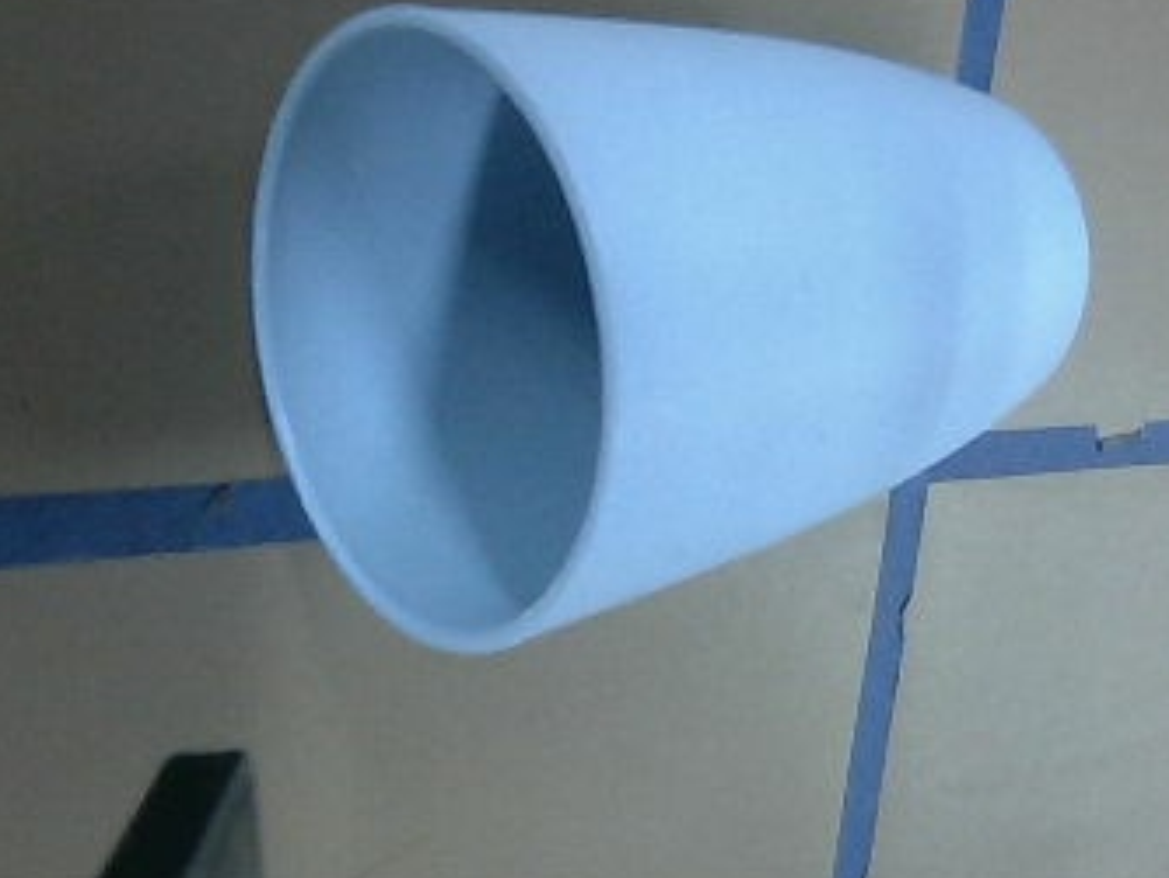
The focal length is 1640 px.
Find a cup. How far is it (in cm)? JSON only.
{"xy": [624, 299], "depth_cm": 17.3}
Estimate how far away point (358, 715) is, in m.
0.253
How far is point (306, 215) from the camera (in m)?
0.219
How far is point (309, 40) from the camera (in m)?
0.225
